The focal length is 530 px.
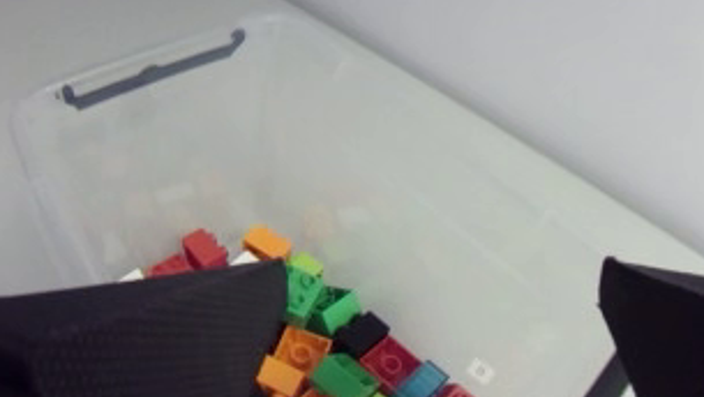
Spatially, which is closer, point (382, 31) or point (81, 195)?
point (81, 195)

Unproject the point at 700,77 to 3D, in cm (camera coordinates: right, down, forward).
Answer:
(31.8, -10.7, 39.7)

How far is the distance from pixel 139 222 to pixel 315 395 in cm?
15.9

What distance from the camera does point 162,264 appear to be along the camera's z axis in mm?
361

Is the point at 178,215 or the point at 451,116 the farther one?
the point at 451,116

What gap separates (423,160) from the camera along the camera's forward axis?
0.894 feet

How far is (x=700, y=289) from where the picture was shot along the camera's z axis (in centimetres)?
7.1

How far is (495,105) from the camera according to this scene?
57.5cm

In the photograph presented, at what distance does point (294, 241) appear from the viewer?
38.6cm

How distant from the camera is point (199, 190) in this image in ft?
1.175

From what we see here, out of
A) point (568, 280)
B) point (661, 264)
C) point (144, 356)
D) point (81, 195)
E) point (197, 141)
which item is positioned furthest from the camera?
point (661, 264)

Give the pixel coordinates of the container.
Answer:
(195, 95)

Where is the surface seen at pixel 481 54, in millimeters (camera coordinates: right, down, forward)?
(141, -160, 554)

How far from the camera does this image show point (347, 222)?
0.333m

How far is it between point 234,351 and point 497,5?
0.503 metres

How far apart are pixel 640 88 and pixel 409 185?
310 millimetres

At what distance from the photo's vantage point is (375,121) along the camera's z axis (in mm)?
288

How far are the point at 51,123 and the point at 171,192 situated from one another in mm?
107
